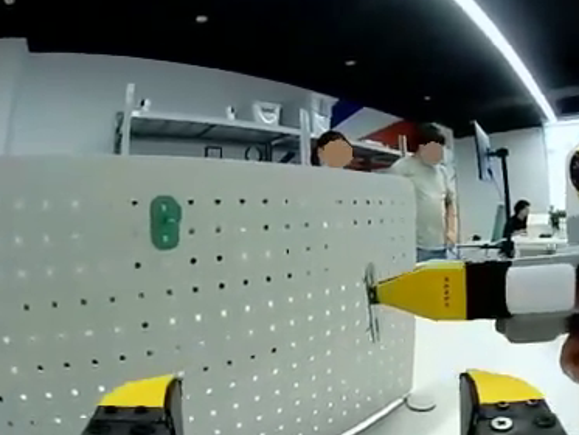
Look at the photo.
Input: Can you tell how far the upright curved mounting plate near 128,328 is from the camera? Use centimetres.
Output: Around 24.0 cm
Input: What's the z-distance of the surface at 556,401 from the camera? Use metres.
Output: Around 0.335 m
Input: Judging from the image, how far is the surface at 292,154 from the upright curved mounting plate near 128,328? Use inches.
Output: Around 127.5 in
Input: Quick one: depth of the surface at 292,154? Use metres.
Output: Around 3.388 m
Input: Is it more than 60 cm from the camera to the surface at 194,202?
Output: No
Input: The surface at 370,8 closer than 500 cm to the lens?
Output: Yes
